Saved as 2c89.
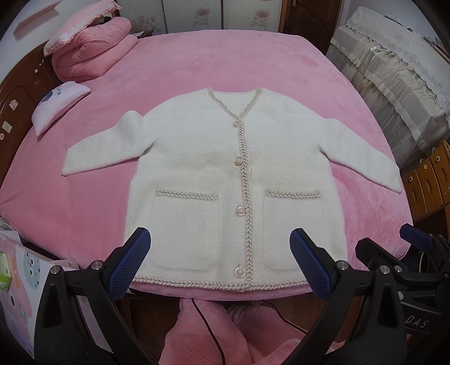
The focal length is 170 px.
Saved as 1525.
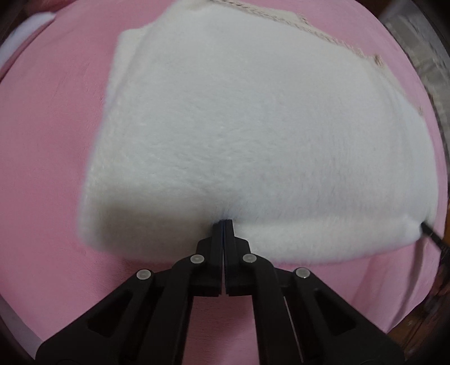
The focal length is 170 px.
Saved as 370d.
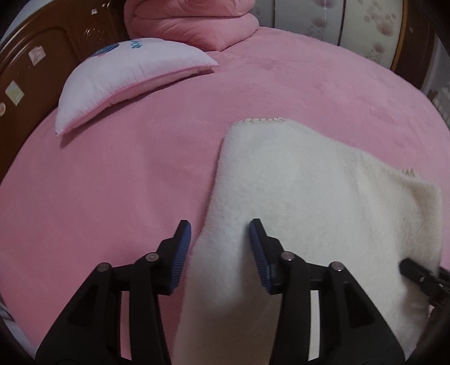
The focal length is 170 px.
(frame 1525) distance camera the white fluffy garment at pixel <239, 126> 4.9in.
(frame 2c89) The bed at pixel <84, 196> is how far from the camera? 17.5in.
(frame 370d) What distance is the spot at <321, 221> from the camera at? 5.1in.
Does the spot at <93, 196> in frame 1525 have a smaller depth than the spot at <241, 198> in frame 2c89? Yes.
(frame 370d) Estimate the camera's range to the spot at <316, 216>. 5.1in.
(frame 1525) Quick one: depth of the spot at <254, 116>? 5.0in.
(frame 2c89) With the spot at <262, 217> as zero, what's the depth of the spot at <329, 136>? 5.2in.
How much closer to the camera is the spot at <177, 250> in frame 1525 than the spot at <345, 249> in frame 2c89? 9.9in.
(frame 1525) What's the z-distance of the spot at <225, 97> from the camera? 4.9in.
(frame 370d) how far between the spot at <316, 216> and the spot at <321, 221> 0.3in.
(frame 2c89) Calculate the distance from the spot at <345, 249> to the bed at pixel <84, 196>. 32.1in.
